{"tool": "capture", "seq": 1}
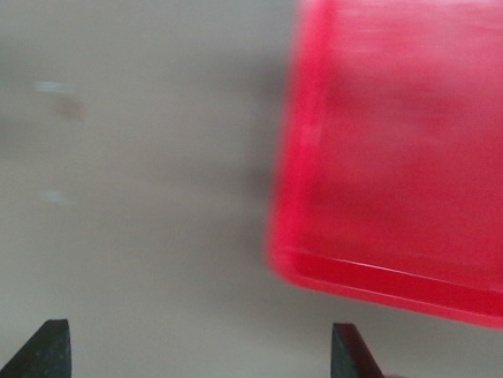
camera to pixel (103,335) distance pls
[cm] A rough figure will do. Close to 59 cm.
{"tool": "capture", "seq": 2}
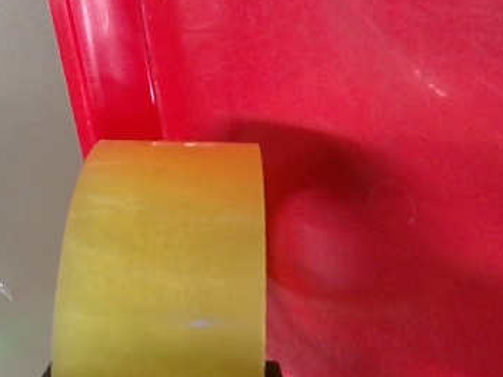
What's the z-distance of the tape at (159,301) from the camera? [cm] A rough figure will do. Approximately 13 cm.
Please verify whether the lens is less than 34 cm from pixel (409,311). yes
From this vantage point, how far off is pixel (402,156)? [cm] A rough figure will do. That's 17 cm.
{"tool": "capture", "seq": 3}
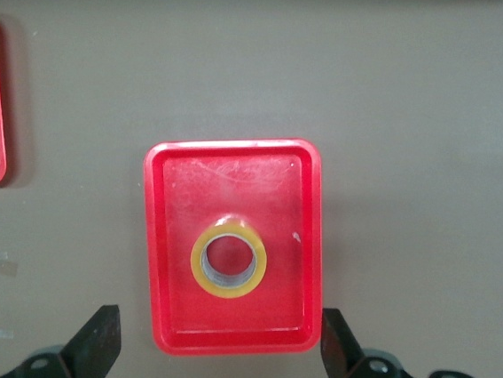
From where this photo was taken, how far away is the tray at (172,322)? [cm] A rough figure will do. The tray at (172,322) sits about 56 cm away.
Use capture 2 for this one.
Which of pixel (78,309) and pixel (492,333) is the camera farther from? I think pixel (492,333).
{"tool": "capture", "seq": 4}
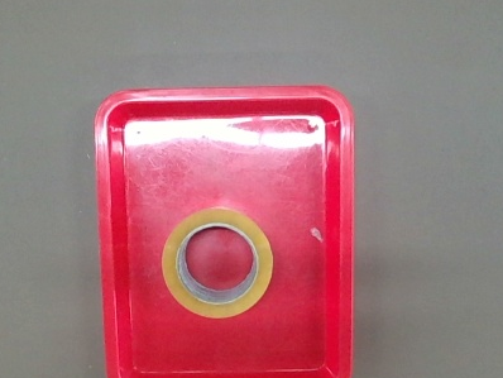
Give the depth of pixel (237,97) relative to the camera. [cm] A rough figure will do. Its depth is about 51 cm.
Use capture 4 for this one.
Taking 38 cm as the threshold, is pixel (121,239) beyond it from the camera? yes
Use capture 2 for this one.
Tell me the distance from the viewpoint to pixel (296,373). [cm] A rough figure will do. Maybe 24 cm.
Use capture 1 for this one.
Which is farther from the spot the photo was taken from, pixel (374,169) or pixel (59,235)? That's pixel (59,235).
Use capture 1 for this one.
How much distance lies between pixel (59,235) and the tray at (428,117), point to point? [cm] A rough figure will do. Approximately 44 cm.
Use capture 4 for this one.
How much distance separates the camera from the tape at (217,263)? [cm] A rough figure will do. Approximately 54 cm.
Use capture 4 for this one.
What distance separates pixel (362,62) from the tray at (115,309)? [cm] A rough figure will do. 37 cm
